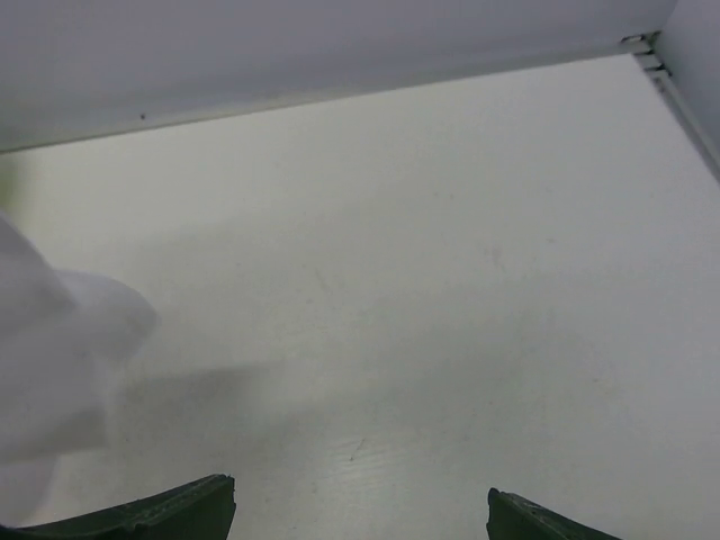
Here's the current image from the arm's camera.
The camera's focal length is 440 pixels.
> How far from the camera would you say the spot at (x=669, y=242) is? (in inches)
14.8 inches
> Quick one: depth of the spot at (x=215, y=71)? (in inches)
19.8 inches
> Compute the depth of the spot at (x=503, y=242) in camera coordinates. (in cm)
38.9 centimetres
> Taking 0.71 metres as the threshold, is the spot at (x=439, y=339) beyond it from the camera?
no
